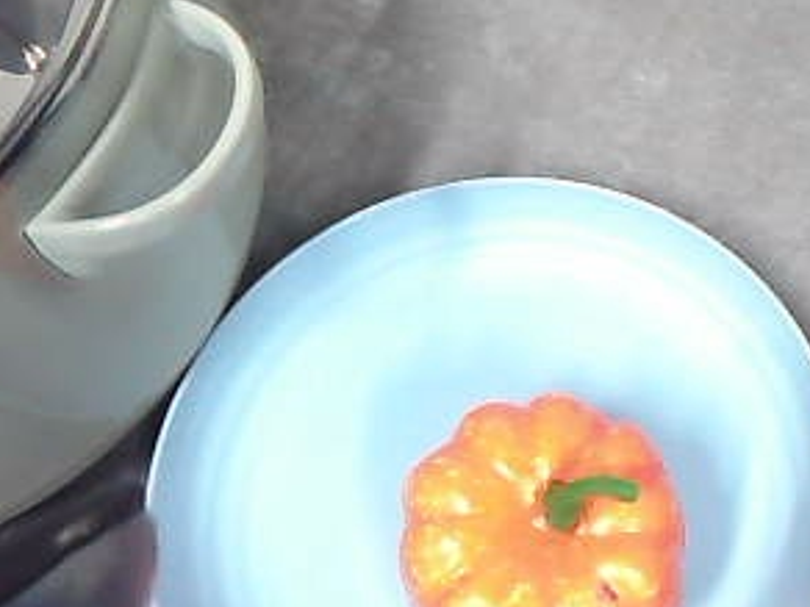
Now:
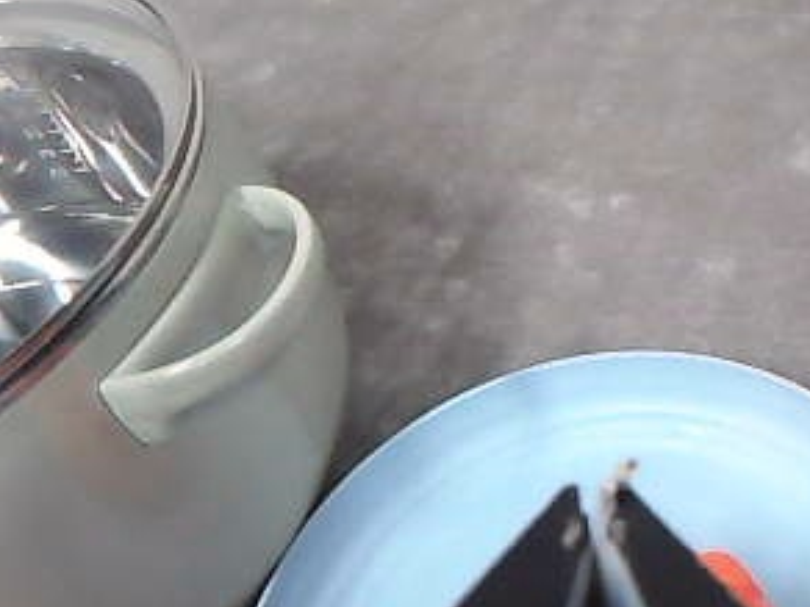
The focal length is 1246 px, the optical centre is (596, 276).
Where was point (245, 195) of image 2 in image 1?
[176, 10]
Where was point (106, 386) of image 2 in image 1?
[35, 228]
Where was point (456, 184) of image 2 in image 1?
out of view
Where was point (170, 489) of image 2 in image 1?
[93, 313]
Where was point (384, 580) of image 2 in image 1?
[295, 374]
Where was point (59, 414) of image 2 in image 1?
out of view
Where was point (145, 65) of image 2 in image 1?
out of view
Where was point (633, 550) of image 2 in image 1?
on the gripper
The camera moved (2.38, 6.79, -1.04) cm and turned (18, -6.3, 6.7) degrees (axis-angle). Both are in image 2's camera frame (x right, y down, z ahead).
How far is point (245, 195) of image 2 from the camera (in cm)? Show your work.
In image 1: (176, 10)
Lens distortion: small
With the camera's turn undone = (176, 10) rotated by (-18, 6.3, -6.7) degrees = (324, 448)
Shift in y = 448 − 195 = 253 px
Pixels from centre = 448 − 276 = 172 px
Depth = (focal length × move down − pixels from centre × move ahead) / shift = (1246 × 6.79 − 172 × (-1.04)) / 253 = (8460.34 − (-178.88)) / 253 = 8639.22 / 253 = 34.1 cm
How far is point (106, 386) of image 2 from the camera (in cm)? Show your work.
In image 1: (35, 228)
Lens distortion: small
With the camera's turn undone = (35, 228) rotated by (-18, 6.3, -6.7) degrees = (193, 681)
Shift in y = 681 − 386 = 295 px
Pixels from centre = 681 − 276 = 405 px
Depth = (focal length × move down − pixels from centre × move ahead) / shift = (1246 × 6.79 − 405 × (-1.04)) / 295 = (8460.34 − (-421.2)) / 295 = 8881.54 / 295 = 30.1 cm
